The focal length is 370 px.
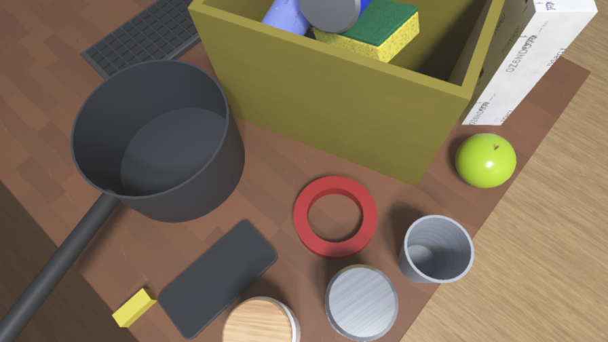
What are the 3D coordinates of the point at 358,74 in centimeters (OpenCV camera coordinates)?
(5.4, -9.6, 36.6)

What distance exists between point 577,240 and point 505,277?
0.931 feet

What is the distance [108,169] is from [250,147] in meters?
0.203

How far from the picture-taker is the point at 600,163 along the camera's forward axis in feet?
4.387

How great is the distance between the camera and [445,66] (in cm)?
56.5

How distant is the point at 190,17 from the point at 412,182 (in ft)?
1.576

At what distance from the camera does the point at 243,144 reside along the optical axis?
1.849 feet

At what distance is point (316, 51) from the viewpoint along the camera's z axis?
363 mm

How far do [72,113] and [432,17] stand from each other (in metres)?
0.581

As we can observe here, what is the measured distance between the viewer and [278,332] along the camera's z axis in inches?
14.76

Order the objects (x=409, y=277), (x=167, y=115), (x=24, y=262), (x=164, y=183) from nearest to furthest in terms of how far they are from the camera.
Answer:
(x=409, y=277) → (x=164, y=183) → (x=167, y=115) → (x=24, y=262)

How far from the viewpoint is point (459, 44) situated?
0.519 meters

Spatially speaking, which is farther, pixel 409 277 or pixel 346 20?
pixel 409 277

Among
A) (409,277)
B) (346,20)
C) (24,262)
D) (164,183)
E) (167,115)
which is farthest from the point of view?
(24,262)

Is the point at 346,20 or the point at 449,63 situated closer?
the point at 346,20

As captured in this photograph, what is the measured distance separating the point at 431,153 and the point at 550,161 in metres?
1.185

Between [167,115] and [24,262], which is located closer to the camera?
[167,115]

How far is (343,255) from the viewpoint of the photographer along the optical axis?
476 mm

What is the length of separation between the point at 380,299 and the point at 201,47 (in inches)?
20.34

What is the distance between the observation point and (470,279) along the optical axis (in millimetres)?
1207

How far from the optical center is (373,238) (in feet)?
1.661

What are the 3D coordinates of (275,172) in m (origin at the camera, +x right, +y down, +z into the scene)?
(-0.043, 0.003, 0.553)

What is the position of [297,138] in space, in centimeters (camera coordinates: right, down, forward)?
(-1.0, -5.0, 56.1)
